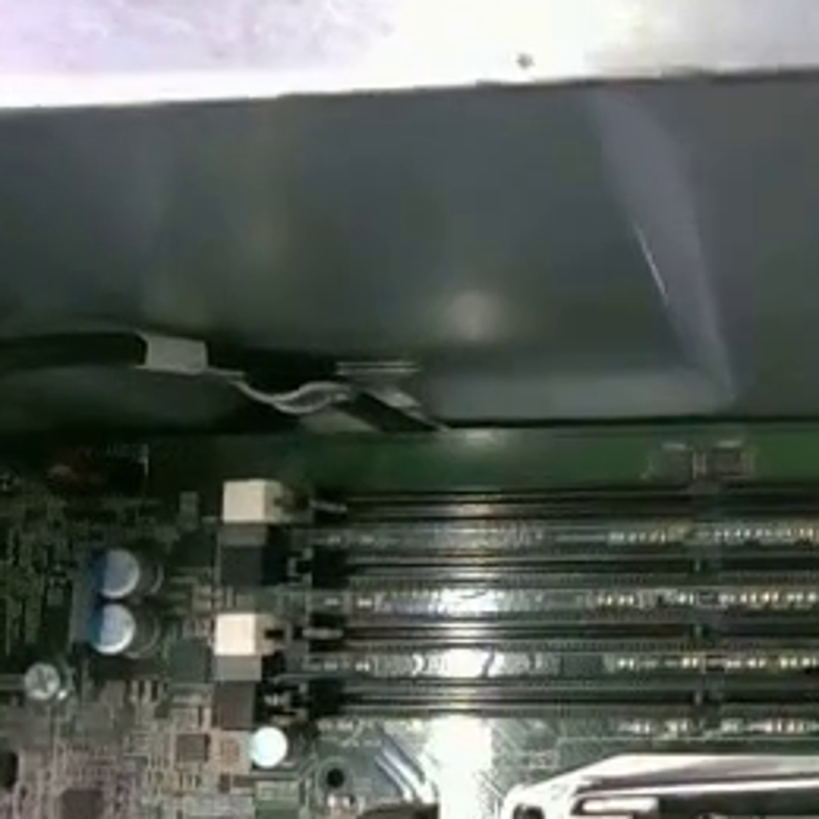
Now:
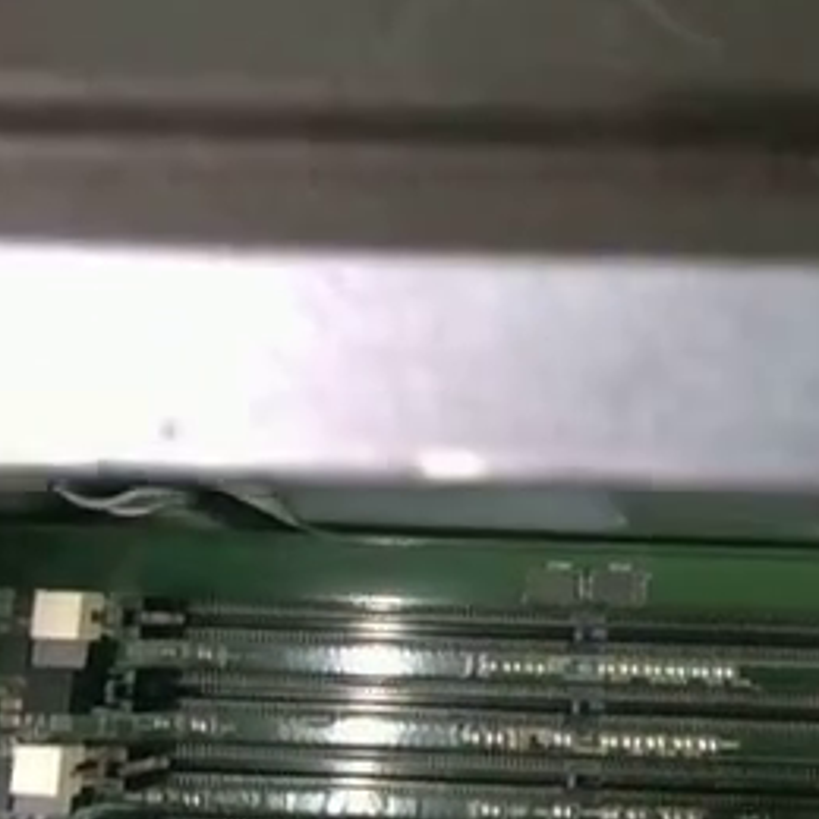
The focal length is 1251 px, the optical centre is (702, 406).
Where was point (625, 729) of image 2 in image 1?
[742, 586]
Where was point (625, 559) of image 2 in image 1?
[733, 436]
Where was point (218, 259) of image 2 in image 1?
out of view
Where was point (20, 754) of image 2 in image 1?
[220, 621]
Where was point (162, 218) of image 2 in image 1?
out of view
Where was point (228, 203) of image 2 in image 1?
out of view
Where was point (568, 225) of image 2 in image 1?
out of view
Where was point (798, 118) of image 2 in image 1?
out of view
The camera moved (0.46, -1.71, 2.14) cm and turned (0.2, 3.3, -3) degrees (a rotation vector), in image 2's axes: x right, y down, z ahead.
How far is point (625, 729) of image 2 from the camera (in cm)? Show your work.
Same point in image 1: (742, 586)
Lens distortion: small
Corrected for the turn = (742, 586) rotated by (-0.2, -3.3, 3) degrees = (660, 590)
Shift in y = 590 - 729 = -139 px
Pixels from centre = 590 - 406 = 184 px
Depth = (focal length · move down - pixels from centre · move ahead) / shift = (1251 · (-1.71) - 184 · 2.14) / (-139) = (-2139.21 - 393.76) / (-139) = -2532.97 / (-139) = 18.2 cm
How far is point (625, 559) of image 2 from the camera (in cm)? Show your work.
Same point in image 1: (733, 436)
Lens distortion: small
Corrected for the turn = (733, 436) rotated by (-0.2, -3.3, 3) degrees = (659, 440)
Shift in y = 440 - 559 = -119 px
Pixels from centre = 440 - 406 = 34 px
Depth = (focal length · move down - pixels from centre · move ahead) / shift = (1251 · (-1.71) - 34 · 2.14) / (-119) = (-2139.21 - 72.76) / (-119) = -2211.97 / (-119) = 18.6 cm
